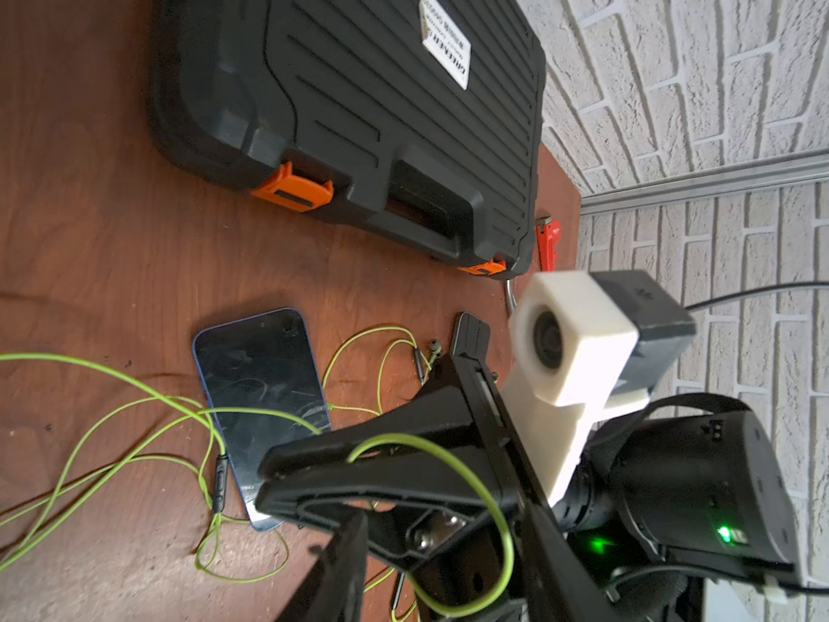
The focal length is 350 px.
Determine if the end effector, advanced 10 cm along its pointing direction, would still be short of the black phone at (253, 355). Answer yes or no.
Yes.
left or right to line up w/ the black phone at (253, 355)? Answer in a sentence.
In the photo, the black phone at (253, 355) is found to the left of the gripper.
